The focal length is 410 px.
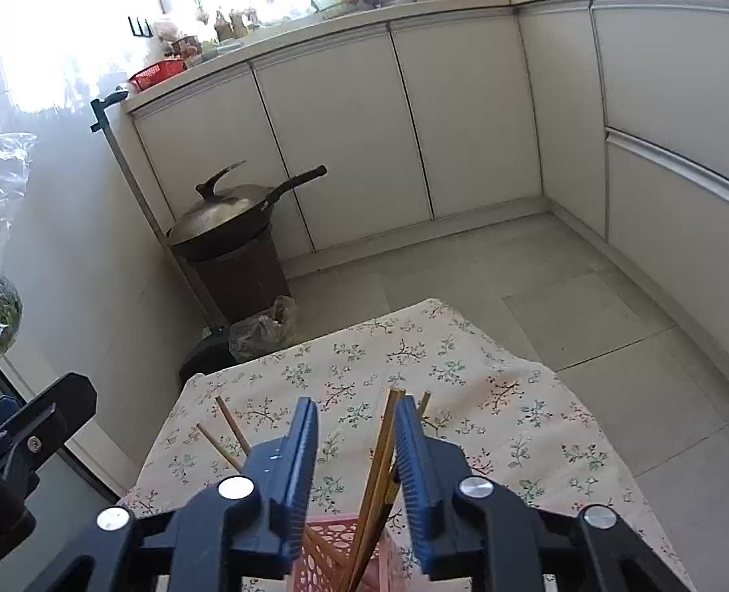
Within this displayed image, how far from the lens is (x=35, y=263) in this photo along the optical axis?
565 mm

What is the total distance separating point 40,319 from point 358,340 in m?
0.566

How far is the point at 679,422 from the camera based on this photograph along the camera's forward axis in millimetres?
589

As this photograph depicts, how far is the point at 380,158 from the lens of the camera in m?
1.200

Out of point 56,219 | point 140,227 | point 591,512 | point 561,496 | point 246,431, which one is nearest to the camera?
point 591,512

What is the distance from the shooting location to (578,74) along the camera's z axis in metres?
0.825

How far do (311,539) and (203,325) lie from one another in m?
1.074

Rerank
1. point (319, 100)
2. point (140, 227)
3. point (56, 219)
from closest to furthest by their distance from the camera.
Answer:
point (56, 219), point (140, 227), point (319, 100)

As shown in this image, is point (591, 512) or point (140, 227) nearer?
point (591, 512)

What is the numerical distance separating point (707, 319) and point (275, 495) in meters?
0.906

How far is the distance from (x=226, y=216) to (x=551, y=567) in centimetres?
98.5

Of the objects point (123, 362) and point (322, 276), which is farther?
point (322, 276)

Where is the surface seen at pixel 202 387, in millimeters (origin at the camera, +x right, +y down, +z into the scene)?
(-267, 150, 626)

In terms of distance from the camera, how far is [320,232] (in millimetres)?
1318

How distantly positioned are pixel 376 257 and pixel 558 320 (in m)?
0.672

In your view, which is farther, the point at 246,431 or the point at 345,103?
the point at 345,103

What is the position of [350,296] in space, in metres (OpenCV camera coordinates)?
(-0.041, 0.001, 1.249)

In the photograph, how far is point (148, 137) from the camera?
1.060m

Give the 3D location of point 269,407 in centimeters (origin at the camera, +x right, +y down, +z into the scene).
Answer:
(-13.2, 15.5, 54.6)

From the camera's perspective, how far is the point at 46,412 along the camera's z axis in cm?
10.6

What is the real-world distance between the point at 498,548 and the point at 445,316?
1.857 ft

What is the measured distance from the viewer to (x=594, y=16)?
2.130ft

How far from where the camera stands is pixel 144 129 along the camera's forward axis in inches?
41.16
